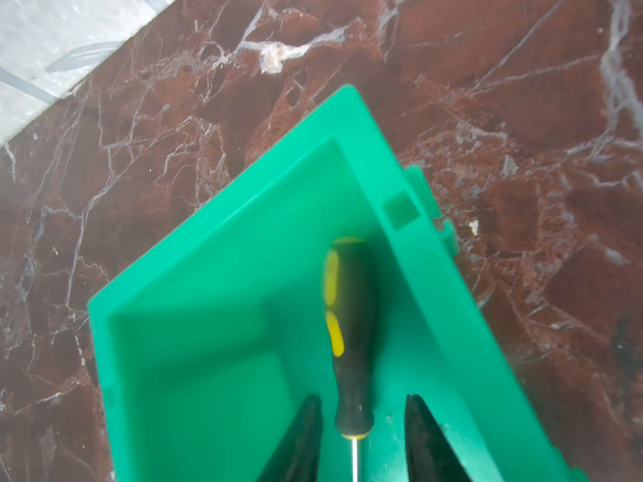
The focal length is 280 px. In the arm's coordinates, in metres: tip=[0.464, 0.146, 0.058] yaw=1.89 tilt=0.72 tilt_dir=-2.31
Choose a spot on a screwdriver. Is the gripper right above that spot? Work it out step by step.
Screwdriver: at (351, 275)
Going straight down, the gripper lands at: (393, 373)
Error right in the image ~ -0.010 m
Error up in the image ~ 0.042 m
Image right, in the arm's axes = (cos(yaw), sin(yaw)) = (cos(1.89), sin(1.89)) = (-0.314, 0.949)
Image up, in the arm's axes = (-sin(yaw), cos(yaw)) = (-0.949, -0.314)
Move = error right * image right + error up * image up = -0.010 * (-0.314, 0.949) + 0.042 * (-0.949, -0.314) = (-0.037, -0.023) m
New position = tip + move = (0.464, 0.146) + (-0.037, -0.023) = (0.427, 0.123) m
Length of the move = sqrt((-0.037)**2 + (-0.023)**2) = 0.044 m
Lined up (within 0.02 m)? 0.044 >= 0.02, so no
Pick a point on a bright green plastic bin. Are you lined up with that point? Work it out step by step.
Bright green plastic bin: at (211, 335)
Going straight down, the gripper lands at: (393, 373)
Error right in the image ~ -0.075 m
Error up in the image ~ 0.018 m
Image right, in the arm's axes = (cos(yaw), sin(yaw)) = (cos(1.89), sin(1.89)) = (-0.314, 0.949)
Image up, in the arm's axes = (-sin(yaw), cos(yaw)) = (-0.949, -0.314)
Move = error right * image right + error up * image up = -0.075 * (-0.314, 0.949) + 0.018 * (-0.949, -0.314) = (0.006, -0.077) m
New position = tip + move = (0.464, 0.146) + (0.006, -0.077) = (0.470, 0.069) m
Length of the move = sqrt(0.006**2 + (-0.077)**2) = 0.077 m
Lined up (within 0.02 m)? 0.077 >= 0.02, so no
